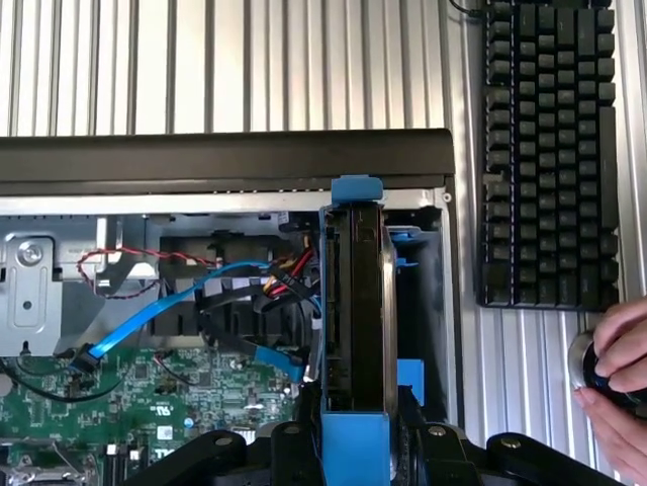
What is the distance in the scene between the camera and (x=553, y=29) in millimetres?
372

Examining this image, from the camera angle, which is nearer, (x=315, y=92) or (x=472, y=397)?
(x=472, y=397)

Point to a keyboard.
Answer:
[551,152]

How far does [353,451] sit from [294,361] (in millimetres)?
81

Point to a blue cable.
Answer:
[148,314]

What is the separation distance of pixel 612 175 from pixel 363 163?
282 millimetres

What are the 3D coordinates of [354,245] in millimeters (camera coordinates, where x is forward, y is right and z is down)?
(129, 10, -1)

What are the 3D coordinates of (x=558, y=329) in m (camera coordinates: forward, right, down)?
(0.380, 0.227, 0.079)

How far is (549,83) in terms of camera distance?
366 mm

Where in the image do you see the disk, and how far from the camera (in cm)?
(359,304), 12.5 cm

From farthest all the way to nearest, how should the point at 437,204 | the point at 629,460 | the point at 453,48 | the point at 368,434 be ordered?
the point at 453,48
the point at 629,460
the point at 437,204
the point at 368,434

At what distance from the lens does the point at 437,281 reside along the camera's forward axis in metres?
0.250

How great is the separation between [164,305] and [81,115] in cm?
27.8

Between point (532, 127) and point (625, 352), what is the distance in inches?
8.10

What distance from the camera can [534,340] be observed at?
38.0cm

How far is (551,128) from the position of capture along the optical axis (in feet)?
1.194

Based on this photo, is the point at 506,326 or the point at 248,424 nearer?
the point at 248,424

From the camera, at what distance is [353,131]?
0.229 m

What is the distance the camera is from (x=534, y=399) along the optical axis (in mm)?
376

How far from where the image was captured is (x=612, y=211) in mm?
358
